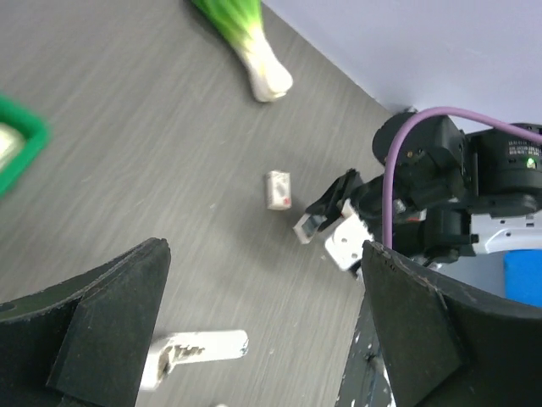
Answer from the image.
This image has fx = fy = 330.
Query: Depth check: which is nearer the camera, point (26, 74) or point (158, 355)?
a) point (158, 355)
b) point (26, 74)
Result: a)
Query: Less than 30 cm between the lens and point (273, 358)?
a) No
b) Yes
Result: a)
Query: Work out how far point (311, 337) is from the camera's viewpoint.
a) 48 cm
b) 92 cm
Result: a)
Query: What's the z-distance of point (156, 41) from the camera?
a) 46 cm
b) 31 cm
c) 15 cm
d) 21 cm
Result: a)
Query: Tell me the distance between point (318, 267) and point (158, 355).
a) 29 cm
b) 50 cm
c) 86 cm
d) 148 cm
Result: a)
